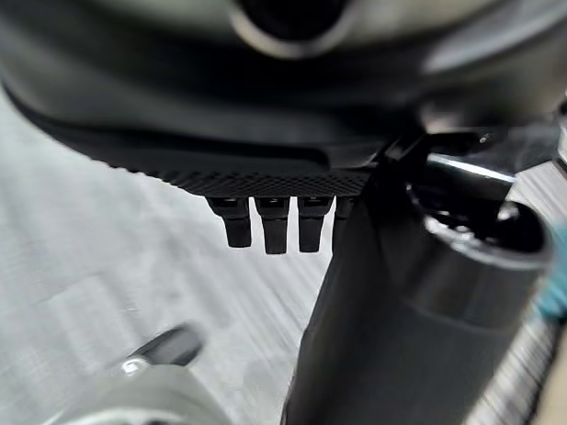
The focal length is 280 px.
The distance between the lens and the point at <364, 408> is 64 mm.
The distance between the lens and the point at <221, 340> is 578 mm.
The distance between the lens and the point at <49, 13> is 44 mm.
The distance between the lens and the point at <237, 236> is 176 mm.
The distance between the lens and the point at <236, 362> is 561 mm.
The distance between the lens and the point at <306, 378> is 82 mm.
